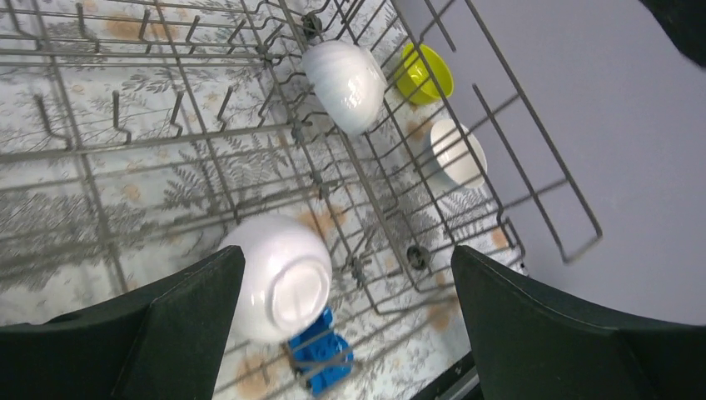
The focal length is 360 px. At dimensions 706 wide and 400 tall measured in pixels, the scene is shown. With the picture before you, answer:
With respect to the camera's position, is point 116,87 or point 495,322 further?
point 116,87

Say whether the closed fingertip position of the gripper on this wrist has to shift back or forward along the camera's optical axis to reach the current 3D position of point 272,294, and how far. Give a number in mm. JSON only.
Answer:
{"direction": "forward", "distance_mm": 115}

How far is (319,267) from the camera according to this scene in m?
0.29

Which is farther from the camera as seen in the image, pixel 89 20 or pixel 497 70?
pixel 497 70

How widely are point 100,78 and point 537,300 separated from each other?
1.486 feet

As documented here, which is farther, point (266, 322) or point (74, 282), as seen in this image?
point (74, 282)

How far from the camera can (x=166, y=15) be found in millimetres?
443

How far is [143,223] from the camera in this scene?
34.8 centimetres

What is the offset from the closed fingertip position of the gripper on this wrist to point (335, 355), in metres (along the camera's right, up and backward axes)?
(-0.018, -0.136, -0.216)

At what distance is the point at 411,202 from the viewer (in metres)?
0.55

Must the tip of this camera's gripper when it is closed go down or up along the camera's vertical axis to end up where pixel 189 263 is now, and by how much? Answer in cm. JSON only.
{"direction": "down", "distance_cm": 4.1}

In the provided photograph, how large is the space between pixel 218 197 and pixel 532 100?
21.72 inches

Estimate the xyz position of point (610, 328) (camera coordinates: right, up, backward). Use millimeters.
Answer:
(44, -21, -60)

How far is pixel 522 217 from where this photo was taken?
0.69 meters

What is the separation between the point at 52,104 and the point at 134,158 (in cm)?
8.6

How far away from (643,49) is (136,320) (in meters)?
0.67

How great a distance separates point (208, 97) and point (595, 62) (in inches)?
22.50

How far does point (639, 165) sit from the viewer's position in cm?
53.9

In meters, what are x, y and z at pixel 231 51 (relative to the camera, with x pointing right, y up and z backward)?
(-0.164, 0.202, -0.472)

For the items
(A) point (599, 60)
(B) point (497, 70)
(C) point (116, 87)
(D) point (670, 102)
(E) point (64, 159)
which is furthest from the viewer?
(B) point (497, 70)

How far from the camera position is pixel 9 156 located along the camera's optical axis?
0.31m

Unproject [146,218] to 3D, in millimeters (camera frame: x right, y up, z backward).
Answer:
(-205, -15, -351)

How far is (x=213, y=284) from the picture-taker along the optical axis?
116 millimetres

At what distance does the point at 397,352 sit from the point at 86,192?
381 mm

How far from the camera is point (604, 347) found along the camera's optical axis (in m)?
0.06

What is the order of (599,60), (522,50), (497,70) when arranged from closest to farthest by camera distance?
1. (599,60)
2. (522,50)
3. (497,70)

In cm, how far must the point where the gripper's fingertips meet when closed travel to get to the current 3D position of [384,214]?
35.9
